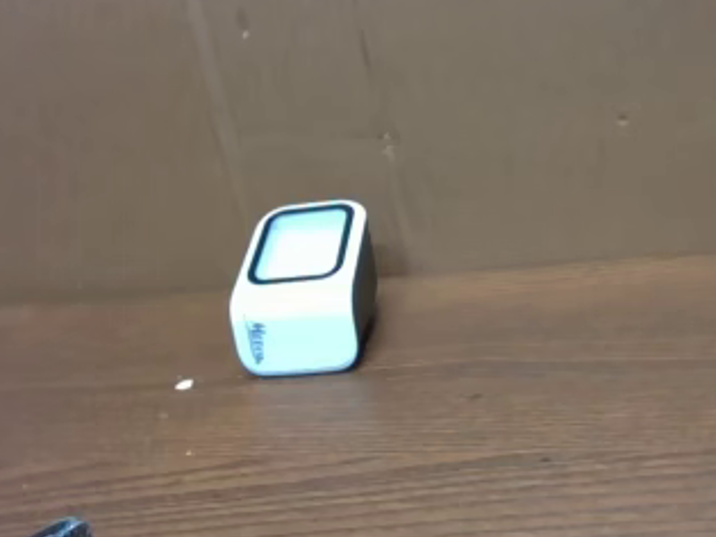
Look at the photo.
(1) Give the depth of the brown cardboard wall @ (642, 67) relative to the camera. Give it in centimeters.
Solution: Around 54.0 centimeters.
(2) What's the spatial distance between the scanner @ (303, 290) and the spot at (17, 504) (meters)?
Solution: That's roughly 0.216 meters.
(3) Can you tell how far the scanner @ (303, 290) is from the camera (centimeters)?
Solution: Roughly 52.1 centimeters.
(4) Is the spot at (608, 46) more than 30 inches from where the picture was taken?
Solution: Nope.
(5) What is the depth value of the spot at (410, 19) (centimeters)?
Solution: 57.7 centimeters from the camera.
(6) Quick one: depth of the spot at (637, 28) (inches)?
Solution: That's 20.9 inches.
